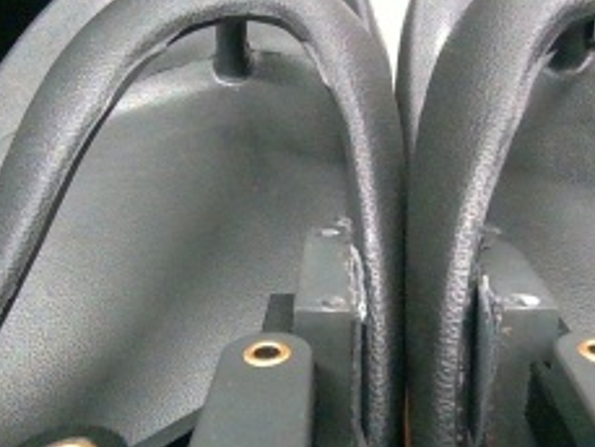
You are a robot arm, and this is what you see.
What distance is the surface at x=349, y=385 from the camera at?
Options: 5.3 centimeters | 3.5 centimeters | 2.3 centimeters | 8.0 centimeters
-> 8.0 centimeters
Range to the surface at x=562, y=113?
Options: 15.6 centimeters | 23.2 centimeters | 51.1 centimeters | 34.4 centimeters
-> 15.6 centimeters
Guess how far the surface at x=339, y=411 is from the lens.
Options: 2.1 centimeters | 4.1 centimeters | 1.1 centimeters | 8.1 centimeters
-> 8.1 centimeters
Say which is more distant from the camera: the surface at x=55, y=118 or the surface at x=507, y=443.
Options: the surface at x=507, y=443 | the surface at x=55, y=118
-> the surface at x=55, y=118
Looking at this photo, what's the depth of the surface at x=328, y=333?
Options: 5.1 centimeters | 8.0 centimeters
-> 8.0 centimeters
